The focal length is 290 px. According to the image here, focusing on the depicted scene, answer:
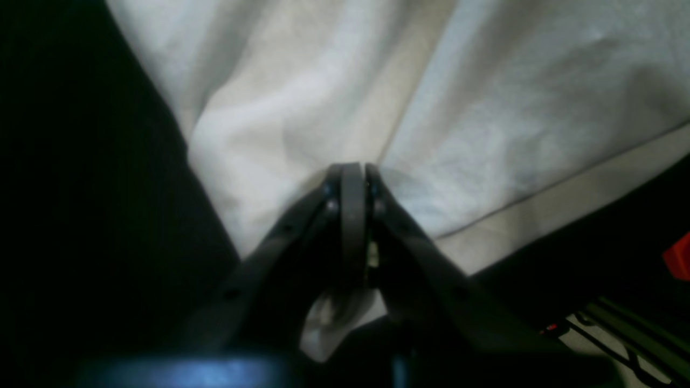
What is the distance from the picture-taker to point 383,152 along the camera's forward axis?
0.136 m

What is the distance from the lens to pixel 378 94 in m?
0.133

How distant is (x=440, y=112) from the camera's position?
12.7 cm

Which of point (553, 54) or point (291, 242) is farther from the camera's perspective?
point (553, 54)

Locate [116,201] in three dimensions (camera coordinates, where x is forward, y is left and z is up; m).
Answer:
(0.138, 0.111, -0.002)

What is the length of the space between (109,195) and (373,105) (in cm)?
13.2

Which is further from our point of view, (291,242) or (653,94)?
(653,94)

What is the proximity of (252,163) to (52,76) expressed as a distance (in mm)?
105

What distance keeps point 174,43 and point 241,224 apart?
86 millimetres

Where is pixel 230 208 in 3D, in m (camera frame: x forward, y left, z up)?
(0.136, 0.056, -0.005)

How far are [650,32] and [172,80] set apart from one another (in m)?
0.197

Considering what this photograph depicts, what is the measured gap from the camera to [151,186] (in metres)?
0.144

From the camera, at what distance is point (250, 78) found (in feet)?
0.440

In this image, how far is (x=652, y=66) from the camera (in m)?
0.112

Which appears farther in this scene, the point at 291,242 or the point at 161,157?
the point at 161,157

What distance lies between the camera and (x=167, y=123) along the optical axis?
14.5 cm

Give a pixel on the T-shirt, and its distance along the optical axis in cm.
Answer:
(485, 107), 12.6 cm

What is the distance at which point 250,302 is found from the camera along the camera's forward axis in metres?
0.061
